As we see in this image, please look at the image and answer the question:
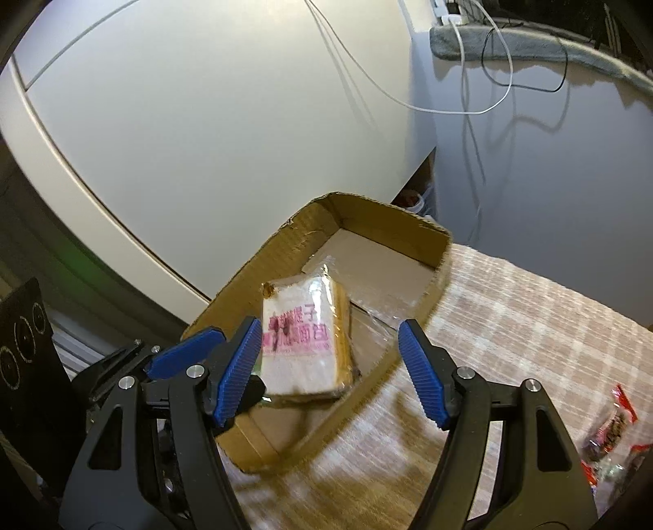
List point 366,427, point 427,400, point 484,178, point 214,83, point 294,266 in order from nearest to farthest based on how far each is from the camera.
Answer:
1. point 427,400
2. point 366,427
3. point 214,83
4. point 294,266
5. point 484,178

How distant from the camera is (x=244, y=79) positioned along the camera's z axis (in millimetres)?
220

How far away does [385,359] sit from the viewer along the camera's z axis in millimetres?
165

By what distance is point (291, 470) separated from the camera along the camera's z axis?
16.5 cm

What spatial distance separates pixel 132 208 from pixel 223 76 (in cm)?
16.8

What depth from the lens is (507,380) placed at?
0.498ft

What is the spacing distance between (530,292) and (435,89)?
509 mm

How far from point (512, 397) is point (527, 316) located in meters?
0.168

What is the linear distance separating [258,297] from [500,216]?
0.681 metres

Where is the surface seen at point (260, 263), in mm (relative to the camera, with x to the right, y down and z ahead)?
(-74, 7, 271)

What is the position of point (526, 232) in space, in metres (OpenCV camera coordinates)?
(0.572, -0.072, 0.555)

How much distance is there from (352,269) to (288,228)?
86 millimetres

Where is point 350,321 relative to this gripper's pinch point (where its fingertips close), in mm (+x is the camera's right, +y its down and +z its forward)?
(21, 26, 113)

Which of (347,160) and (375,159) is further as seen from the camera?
(375,159)

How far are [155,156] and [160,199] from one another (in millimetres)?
45

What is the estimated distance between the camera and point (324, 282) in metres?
0.215

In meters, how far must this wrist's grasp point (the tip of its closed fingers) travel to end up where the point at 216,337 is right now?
0.075

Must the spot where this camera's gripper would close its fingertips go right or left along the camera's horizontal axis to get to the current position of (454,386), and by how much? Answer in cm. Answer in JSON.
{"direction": "right", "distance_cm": 3.9}

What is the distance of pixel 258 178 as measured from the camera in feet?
0.950

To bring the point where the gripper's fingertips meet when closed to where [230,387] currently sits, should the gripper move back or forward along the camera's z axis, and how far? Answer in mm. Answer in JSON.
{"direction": "back", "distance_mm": 58}

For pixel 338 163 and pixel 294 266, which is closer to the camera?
pixel 294 266

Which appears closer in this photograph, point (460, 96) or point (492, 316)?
point (492, 316)

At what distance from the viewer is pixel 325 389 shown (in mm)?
167

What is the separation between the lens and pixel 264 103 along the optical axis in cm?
25.1

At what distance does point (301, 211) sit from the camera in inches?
11.24

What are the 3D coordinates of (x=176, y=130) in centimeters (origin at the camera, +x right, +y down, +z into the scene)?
(-15.2, -12.9, 19.6)

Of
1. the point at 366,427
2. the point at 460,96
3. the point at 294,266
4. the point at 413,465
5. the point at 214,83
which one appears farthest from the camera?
the point at 460,96
